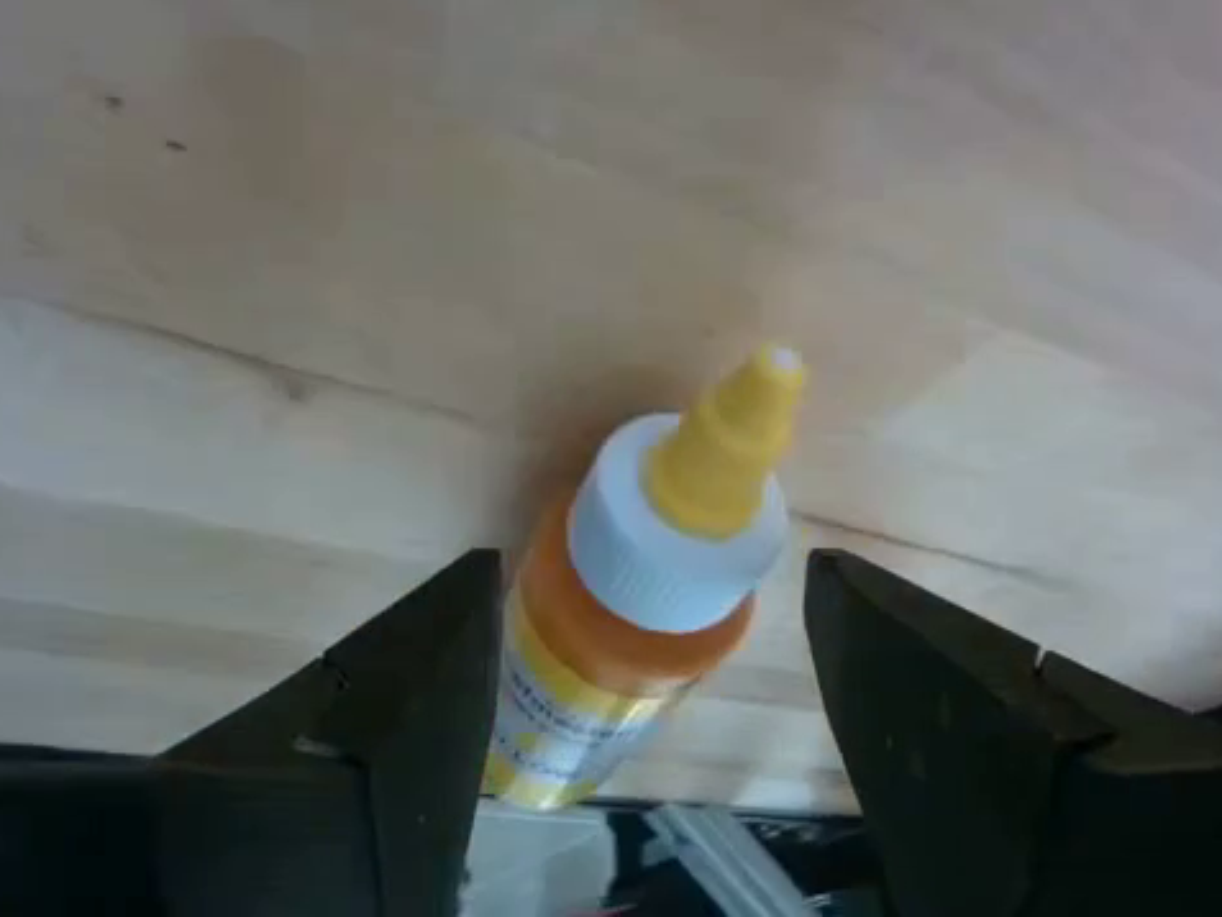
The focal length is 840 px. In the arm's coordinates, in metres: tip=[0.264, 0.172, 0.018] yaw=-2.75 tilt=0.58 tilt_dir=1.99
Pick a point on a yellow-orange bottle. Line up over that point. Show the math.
Yellow-orange bottle: pixel (657, 546)
Going straight down, the gripper lands at: (672, 593)
Error right in the image ≈ -0.002 m
Error up in the image ≈ 0.007 m
Image right, in the arm's axes = (cos(yaw), sin(yaw)) = (cos(-2.75), sin(-2.75)) = (-0.924, -0.382)
Image up, in the arm's axes = (-sin(yaw), cos(yaw)) = (0.382, -0.924)
Move = error right × image right + error up × image up = -0.002 × (-0.924, -0.382) + 0.007 × (0.382, -0.924) = (0.005, -0.006) m
Goal = tip + move = (0.264, 0.172) + (0.005, -0.006) = (0.269, 0.166) m
Distance to move = √(0.005² + (-0.006)²) = 0.008 m
Lined up already (within 0.02 m)? 0.008 < 0.02, so yes
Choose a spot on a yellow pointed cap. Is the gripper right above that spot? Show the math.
Yellow pointed cap: pixel (708, 467)
Going straight down, the gripper lands at: (672, 593)
Error right in the image ≈ 0.004 m
Error up in the image ≈ 0.016 m
Image right, in the arm's axes = (cos(yaw), sin(yaw)) = (cos(-2.75), sin(-2.75)) = (-0.924, -0.382)
Image up, in the arm's axes = (-sin(yaw), cos(yaw)) = (0.382, -0.924)
Move = error right × image right + error up × image up = 0.004 × (-0.924, -0.382) + 0.016 × (0.382, -0.924) = (0.002, -0.016) m
Goal = tip + move = (0.264, 0.172) + (0.002, -0.016) = (0.266, 0.156) m
Distance to move = √(0.002² + (-0.016)²) = 0.016 m
Lined up (within 0.02 m)? 0.016 < 0.02, so yes
